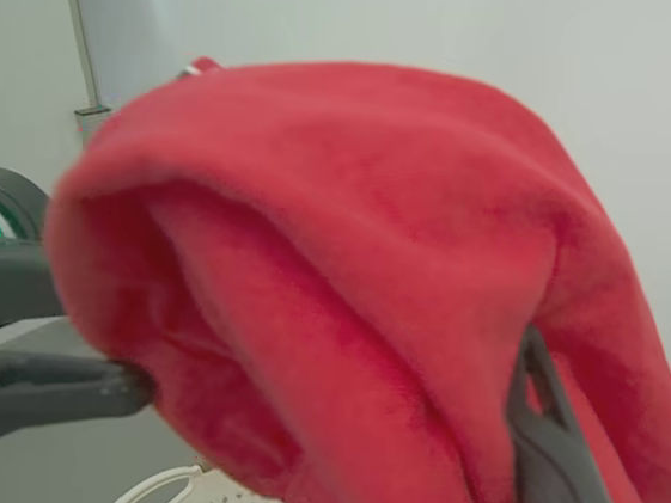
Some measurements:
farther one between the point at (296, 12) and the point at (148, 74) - The point at (148, 74).
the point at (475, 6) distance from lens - 62.7 cm.
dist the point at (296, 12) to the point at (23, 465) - 69.1 cm.
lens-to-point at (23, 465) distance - 86.9 cm.
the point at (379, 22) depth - 72.2 cm.
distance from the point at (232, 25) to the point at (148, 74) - 24.2 cm.
